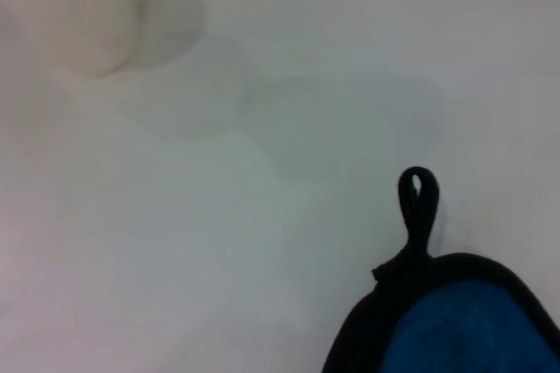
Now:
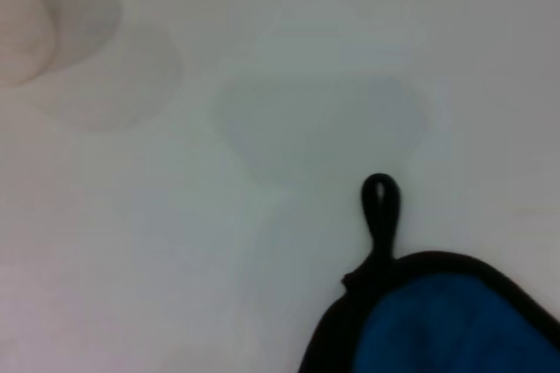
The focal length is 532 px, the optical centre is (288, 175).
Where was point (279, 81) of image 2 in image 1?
[348, 119]
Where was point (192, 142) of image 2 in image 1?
[256, 165]
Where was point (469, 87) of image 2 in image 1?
[538, 158]
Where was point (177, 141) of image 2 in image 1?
[241, 162]
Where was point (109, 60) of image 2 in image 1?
[186, 70]
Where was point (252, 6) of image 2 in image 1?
[332, 40]
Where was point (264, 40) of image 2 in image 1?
[339, 75]
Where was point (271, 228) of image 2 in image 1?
[322, 266]
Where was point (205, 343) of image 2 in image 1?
[243, 371]
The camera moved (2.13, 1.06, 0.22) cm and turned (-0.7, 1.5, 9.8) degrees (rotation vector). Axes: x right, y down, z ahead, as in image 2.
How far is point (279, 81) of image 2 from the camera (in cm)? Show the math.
In image 1: (348, 119)
Lens distortion: small
With the camera's turn undone = (348, 119) rotated by (0.7, -1.5, -9.8) degrees = (323, 104)
Disparity in x = 323 − 279 = 44 px
Pixels from centre = 323 − 288 = 35 px
Depth = (focal length × move right − pixels from centre × move ahead) / disparity = (532 × 2.13 − 35 × 0.22) / 44 = (1133.16 − 7.7) / 44 = 1125.46 / 44 = 25.6 cm
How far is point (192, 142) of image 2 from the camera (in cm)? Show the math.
In image 1: (256, 165)
Lens distortion: small
With the camera's turn undone = (256, 165) rotated by (0.7, -1.5, -9.8) degrees = (240, 165)
Disparity in x = 240 − 192 = 48 px
Pixels from centre = 240 − 288 = -48 px
Depth = (focal length × move right − pixels from centre × move ahead) / disparity = (532 × 2.13 − (-48) × 0.22) / 48 = (1133.16 − (-10.56)) / 48 = 1143.72 / 48 = 23.8 cm
